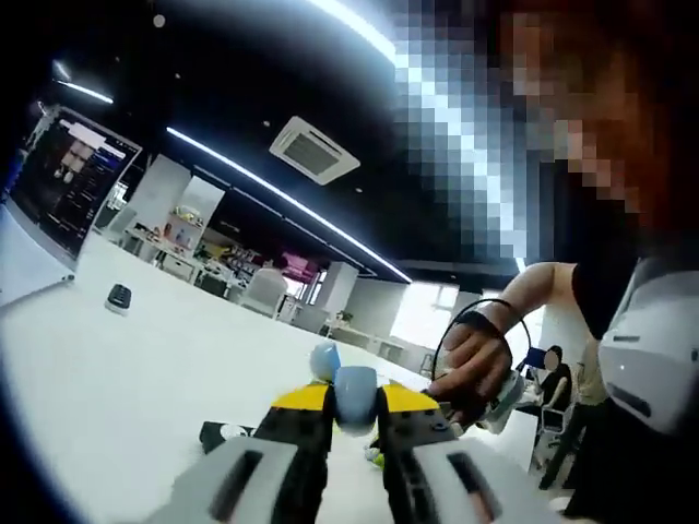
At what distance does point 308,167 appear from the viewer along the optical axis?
2.645m

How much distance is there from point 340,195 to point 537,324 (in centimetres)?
438.7

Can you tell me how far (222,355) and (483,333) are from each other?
1.291 ft

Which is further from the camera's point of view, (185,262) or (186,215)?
(186,215)

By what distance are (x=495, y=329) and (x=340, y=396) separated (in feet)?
0.631

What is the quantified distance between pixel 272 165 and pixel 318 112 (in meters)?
1.462

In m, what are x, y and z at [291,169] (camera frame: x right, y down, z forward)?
(-0.930, -1.572, 3.046)

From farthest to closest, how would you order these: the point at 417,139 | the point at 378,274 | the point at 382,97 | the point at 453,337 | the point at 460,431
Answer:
1. the point at 378,274
2. the point at 417,139
3. the point at 382,97
4. the point at 453,337
5. the point at 460,431

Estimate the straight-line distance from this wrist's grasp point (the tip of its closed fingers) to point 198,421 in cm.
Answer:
16.4

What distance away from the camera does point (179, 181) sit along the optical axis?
3573 millimetres

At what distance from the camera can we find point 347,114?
5.947ft

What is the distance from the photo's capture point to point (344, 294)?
6.363 meters

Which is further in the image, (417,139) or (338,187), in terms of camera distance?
(338,187)

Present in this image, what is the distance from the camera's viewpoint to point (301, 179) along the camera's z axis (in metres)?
3.232

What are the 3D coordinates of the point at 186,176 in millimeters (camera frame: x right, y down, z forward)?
(-3665, -2185, 3670)

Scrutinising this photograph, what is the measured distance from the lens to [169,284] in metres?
0.620

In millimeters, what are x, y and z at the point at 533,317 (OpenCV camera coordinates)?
(3544, 806, 3468)

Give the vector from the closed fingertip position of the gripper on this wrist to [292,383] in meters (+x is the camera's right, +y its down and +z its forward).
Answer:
(-0.108, 0.141, 0.244)

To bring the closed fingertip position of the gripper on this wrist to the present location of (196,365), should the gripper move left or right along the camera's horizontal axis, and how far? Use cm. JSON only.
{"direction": "left", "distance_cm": 21.8}

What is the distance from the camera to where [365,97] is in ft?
5.153

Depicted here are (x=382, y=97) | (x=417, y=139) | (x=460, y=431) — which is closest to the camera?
(x=460, y=431)

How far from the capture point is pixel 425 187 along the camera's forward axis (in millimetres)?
2537

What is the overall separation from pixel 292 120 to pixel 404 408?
8.224ft

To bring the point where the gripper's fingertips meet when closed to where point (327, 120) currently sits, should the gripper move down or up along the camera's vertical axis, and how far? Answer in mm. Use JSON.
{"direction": "up", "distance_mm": 1655}

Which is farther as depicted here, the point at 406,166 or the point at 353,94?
the point at 406,166

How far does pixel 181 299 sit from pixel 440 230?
3454mm

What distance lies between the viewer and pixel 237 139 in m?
2.532
